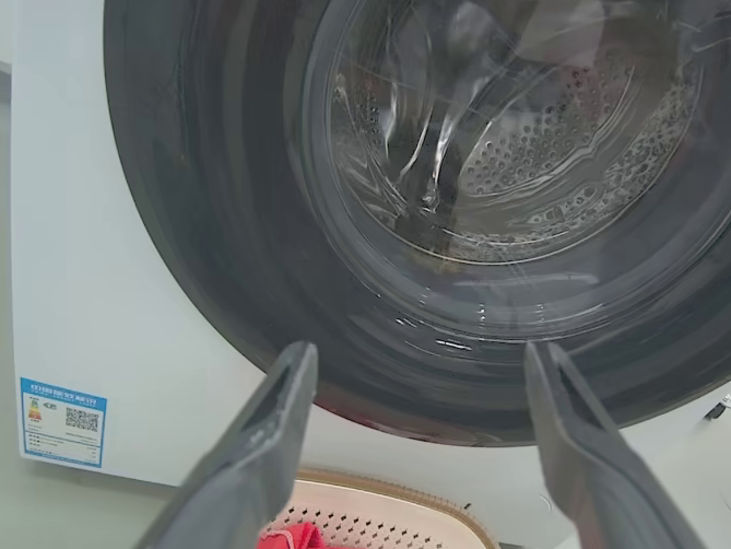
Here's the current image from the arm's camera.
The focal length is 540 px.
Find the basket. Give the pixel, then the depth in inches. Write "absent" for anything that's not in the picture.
416,547, 19.4 inches

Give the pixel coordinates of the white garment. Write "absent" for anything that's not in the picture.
absent

